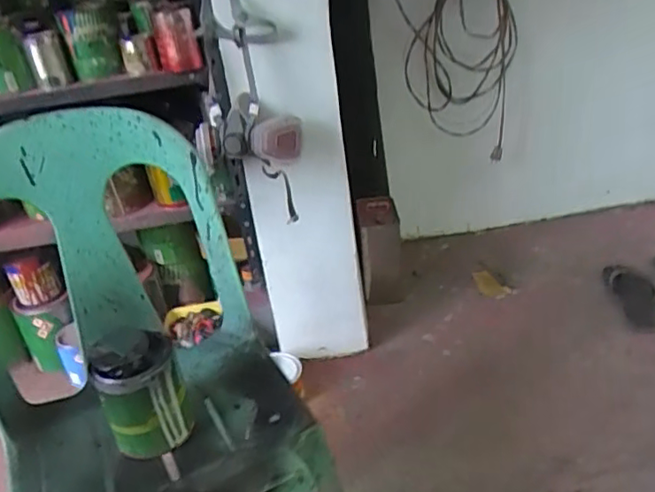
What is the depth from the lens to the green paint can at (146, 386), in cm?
79.9
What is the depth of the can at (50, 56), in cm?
133.3
